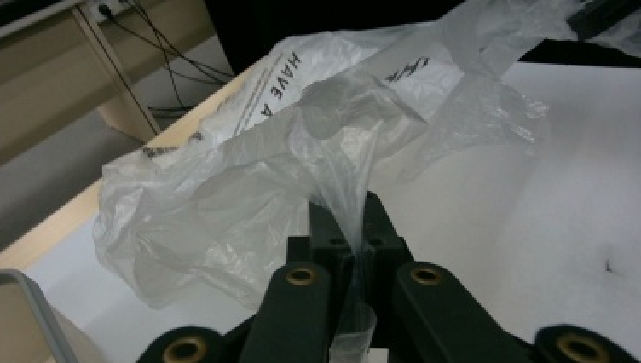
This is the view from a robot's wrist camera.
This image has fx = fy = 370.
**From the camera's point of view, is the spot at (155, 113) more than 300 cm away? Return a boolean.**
False

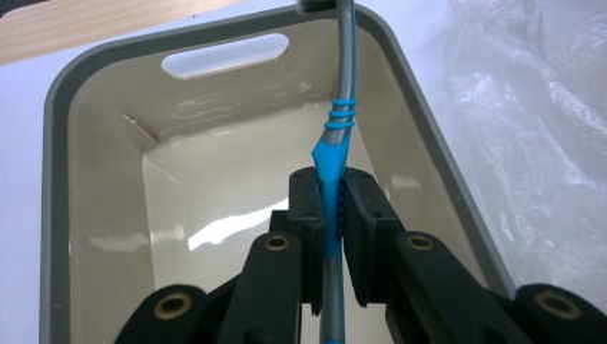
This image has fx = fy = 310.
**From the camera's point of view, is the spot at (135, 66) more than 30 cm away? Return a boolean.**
False

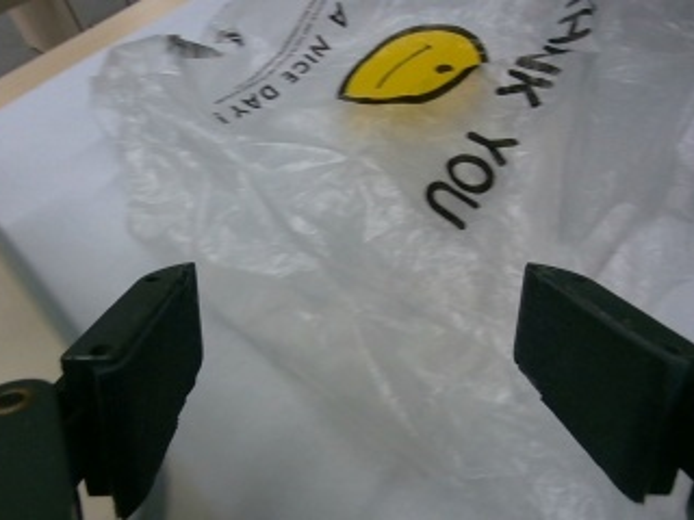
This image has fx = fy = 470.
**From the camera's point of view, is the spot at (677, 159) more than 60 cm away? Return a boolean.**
False

